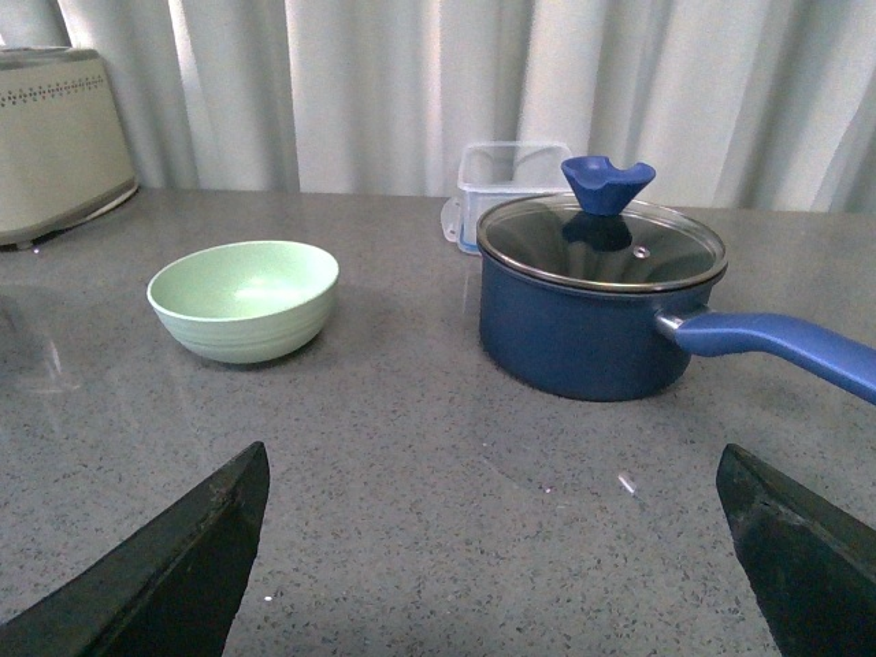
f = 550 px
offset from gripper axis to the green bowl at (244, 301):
17.2 centimeters left, 13.4 centimeters down
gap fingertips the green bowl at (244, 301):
39.7 centimeters
